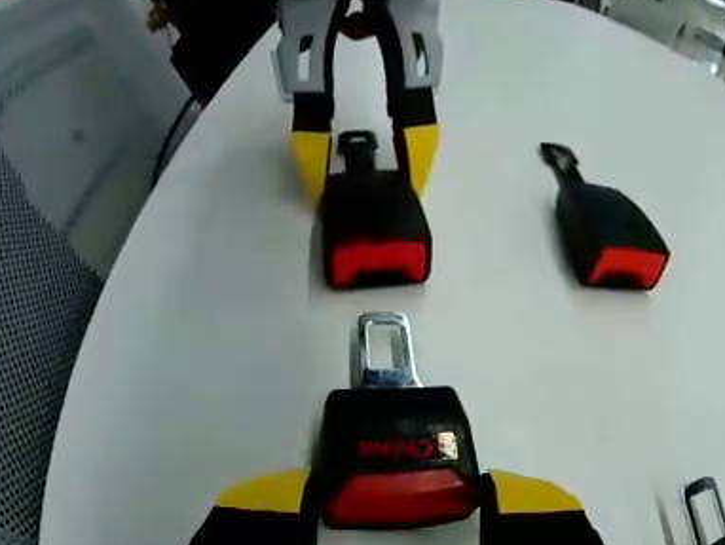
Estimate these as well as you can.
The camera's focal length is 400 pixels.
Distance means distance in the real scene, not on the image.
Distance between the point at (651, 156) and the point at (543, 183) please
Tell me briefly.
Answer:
Just about 163 mm.
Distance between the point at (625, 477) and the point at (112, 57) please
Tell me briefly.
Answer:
Just about 498 mm.
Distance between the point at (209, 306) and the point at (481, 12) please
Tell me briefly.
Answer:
Just about 921 mm.
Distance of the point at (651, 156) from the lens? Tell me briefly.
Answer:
Roughly 307 mm.
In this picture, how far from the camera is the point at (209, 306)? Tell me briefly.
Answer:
Around 197 mm.
